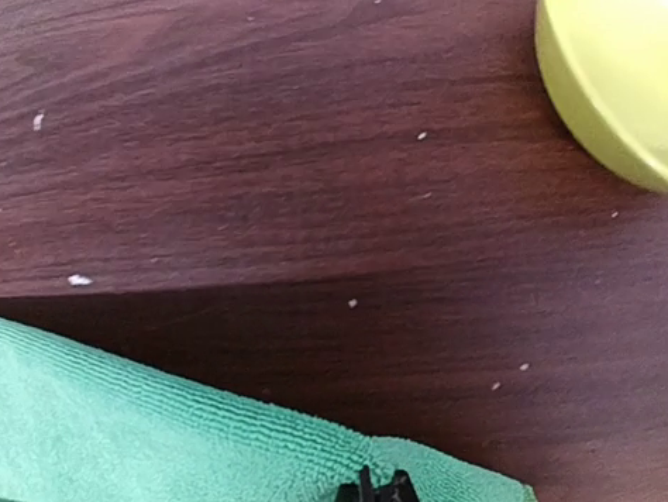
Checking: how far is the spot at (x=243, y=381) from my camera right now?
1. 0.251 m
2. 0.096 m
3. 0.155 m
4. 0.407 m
3
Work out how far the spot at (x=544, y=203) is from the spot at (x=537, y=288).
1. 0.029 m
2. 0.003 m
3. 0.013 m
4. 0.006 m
1
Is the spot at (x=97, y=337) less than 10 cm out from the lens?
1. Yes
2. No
2
